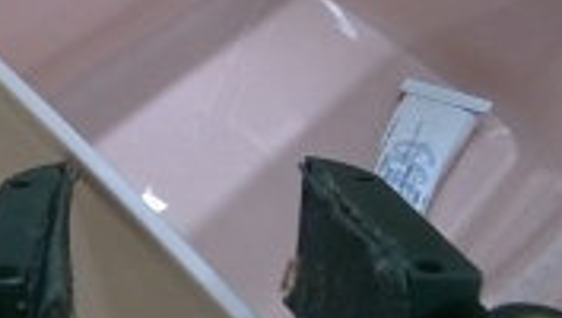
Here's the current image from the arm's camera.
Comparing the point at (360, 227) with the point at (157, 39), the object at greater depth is the point at (157, 39).
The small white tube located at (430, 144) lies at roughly 0.278 metres from the camera.
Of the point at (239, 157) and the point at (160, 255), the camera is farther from the point at (239, 157).
